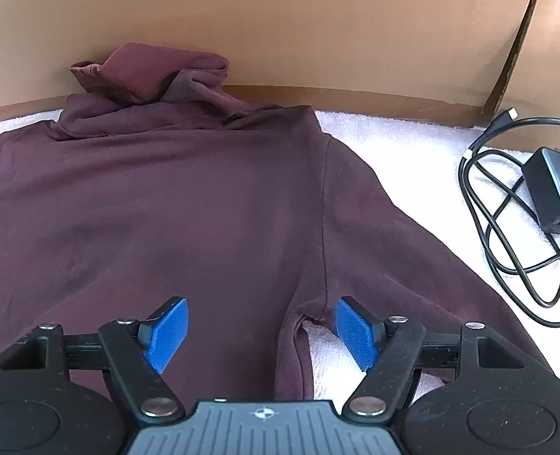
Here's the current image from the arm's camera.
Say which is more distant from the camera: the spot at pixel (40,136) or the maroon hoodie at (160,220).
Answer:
The spot at pixel (40,136), it's more distant.
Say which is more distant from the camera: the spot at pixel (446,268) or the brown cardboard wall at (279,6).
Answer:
The brown cardboard wall at (279,6), it's more distant.
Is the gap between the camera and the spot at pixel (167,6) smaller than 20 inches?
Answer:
Yes
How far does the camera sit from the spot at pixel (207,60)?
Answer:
It's about 9.5 inches away.
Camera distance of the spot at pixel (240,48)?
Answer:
I'd say 9.7 inches.
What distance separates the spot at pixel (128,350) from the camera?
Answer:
I'd estimate 3.0 inches.
